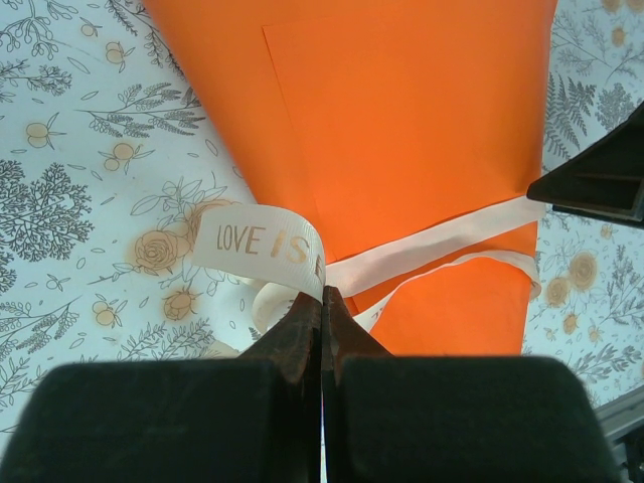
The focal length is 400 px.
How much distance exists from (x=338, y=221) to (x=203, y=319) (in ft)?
0.377

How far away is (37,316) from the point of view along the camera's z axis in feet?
0.782

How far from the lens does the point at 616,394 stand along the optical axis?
42.3cm

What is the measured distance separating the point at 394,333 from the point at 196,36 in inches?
8.98

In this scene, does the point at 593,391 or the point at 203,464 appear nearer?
the point at 203,464

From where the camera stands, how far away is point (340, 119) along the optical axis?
0.839 feet

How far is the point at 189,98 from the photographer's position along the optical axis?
0.873ft

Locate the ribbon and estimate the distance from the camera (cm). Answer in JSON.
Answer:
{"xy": [263, 243], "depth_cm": 14.9}

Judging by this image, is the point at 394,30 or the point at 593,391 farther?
the point at 593,391

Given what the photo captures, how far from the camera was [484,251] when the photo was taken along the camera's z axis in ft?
1.022

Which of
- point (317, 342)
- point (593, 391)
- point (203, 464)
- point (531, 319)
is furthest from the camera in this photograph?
point (593, 391)

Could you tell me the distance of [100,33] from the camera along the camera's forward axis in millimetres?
246

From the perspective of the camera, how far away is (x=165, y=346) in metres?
0.264

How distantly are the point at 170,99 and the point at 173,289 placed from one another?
127 mm

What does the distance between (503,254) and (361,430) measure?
1.048 feet

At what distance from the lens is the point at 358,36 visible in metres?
0.256

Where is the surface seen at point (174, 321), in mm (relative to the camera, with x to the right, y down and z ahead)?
(-97, 54, 266)

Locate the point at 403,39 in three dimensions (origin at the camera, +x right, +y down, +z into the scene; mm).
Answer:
(58, -139, 269)
